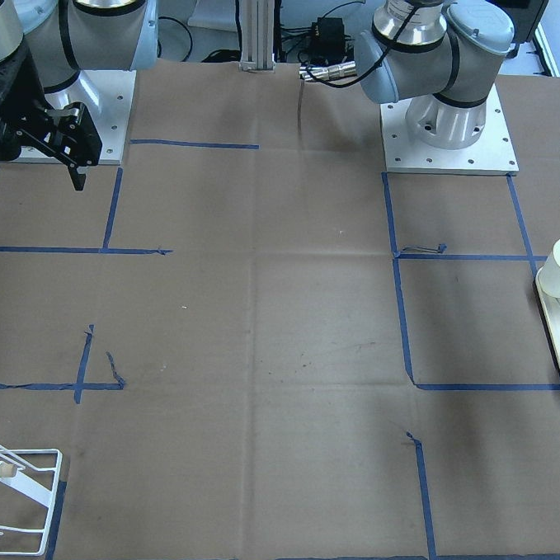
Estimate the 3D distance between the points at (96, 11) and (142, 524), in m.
0.757
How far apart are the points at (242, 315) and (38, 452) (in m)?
0.348
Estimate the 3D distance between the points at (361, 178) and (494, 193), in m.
0.248
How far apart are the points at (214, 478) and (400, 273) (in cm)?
44.9
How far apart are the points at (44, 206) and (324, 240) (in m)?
0.490
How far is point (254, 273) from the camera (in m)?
0.952
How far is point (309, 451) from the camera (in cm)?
80.9
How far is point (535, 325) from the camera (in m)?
0.931
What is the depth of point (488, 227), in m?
1.029
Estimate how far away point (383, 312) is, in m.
0.929
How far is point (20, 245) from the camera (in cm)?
95.4
